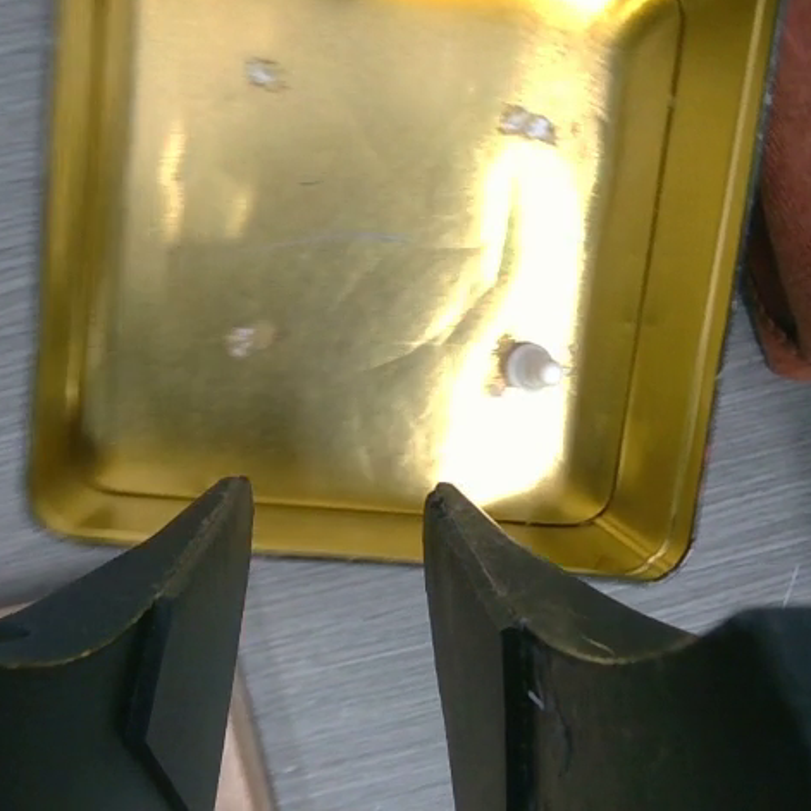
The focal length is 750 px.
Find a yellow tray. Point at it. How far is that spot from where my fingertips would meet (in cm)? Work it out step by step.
Where the fingertips would meet: pixel (332, 497), depth ≈ 14.9 cm
Yellow tray: pixel (395, 181), depth ≈ 22.2 cm
Ahead = object depth − fingertip depth = 22.2 − 14.9 = 7.3 cm
Right of the fingertips ≈ 1.7 cm
Down from the fingertips ≈ -8.5 cm
Straight-line distance = √(ahead² + right² + down²) = √(7.3² + 1.7² + (-8.5)²) = 11.3 cm
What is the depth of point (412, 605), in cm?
24.4
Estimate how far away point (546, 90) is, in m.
0.223
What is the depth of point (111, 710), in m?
0.061
